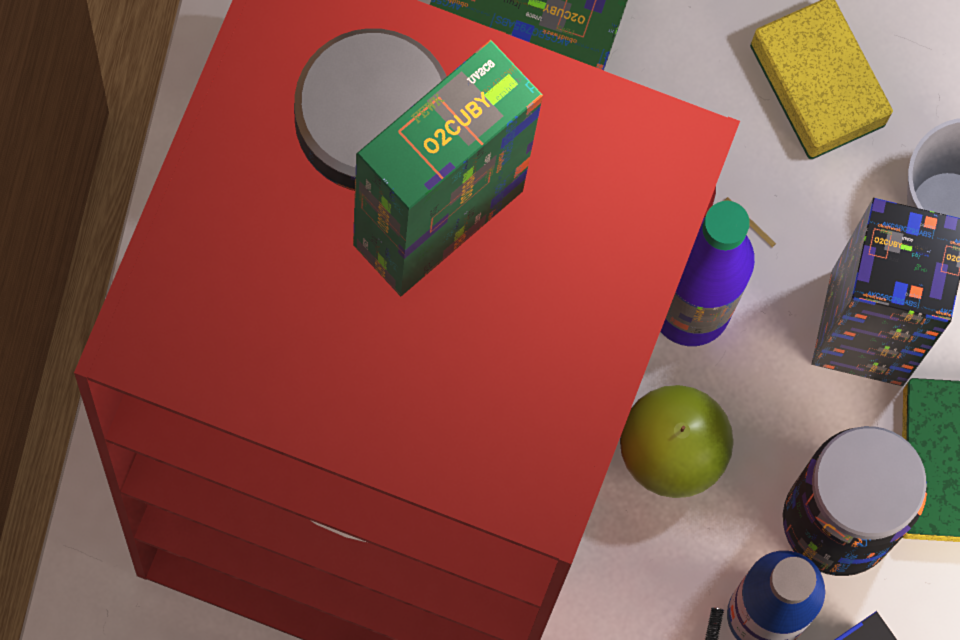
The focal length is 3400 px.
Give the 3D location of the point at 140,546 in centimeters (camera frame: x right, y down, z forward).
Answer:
(-23.2, 15.5, 232.8)

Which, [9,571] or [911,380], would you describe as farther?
[9,571]

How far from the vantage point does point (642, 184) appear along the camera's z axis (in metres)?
1.856

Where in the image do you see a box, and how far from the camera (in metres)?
[890, 293], 2.307 metres

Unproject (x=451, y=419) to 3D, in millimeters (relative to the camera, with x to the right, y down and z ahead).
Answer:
(-15, 53, 1819)

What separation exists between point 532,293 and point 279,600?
2.139ft

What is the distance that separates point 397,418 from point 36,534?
5.333 feet

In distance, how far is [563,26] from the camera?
252.8cm

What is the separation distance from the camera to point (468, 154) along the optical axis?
1.675 m

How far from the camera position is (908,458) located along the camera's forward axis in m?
2.332

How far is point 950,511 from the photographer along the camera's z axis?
2448 millimetres

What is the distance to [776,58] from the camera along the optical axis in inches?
99.05

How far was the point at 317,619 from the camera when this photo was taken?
7.964ft

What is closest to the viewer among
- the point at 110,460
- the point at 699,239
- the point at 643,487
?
the point at 110,460

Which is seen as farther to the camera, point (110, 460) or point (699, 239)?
point (699, 239)

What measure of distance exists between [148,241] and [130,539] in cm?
49.2

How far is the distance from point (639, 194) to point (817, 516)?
0.545 m

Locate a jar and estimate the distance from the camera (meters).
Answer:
(855, 500), 2.323 meters

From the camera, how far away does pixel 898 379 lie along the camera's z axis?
8.134 feet
